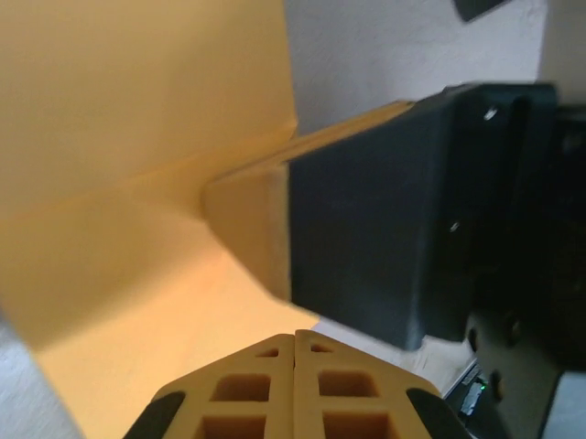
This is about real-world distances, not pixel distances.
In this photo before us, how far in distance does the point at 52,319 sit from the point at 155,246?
1.23 inches

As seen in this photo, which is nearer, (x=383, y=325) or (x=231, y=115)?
(x=383, y=325)

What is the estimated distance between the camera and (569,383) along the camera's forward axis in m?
0.062

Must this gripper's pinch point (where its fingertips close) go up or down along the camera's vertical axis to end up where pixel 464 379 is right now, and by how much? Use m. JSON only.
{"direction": "down", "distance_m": 0.150}

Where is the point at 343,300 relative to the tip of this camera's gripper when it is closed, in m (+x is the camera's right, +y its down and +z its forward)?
(0.012, -0.014, -0.008)

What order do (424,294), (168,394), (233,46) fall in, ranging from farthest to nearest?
(233,46) → (424,294) → (168,394)

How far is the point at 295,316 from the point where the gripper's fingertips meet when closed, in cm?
6.7

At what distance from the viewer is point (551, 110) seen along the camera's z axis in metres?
0.071

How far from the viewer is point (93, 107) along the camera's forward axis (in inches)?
3.33

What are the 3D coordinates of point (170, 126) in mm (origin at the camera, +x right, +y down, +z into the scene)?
(-33, -25, 98)

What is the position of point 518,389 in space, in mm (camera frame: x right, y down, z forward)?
(47, 35, 72)

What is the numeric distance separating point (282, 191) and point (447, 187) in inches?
1.42

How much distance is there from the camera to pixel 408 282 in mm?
81

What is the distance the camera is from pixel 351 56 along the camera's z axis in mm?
139

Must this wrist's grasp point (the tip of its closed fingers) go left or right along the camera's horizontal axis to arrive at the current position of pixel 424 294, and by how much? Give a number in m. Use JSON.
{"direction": "right", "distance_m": 0.031}

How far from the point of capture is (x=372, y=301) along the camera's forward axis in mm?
85

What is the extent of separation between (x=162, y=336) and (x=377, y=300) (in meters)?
0.072

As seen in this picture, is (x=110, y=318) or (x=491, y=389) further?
(x=110, y=318)

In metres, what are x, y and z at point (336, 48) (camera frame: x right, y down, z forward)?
(0.018, -0.063, 0.133)

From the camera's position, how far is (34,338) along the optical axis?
0.089 metres

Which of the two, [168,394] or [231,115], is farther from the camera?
[231,115]

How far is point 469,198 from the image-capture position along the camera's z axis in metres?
0.079

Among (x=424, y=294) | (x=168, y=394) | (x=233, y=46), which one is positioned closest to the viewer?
(x=168, y=394)

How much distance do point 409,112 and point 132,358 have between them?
10.5 centimetres

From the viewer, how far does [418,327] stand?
8.6 centimetres

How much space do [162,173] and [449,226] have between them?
76 mm
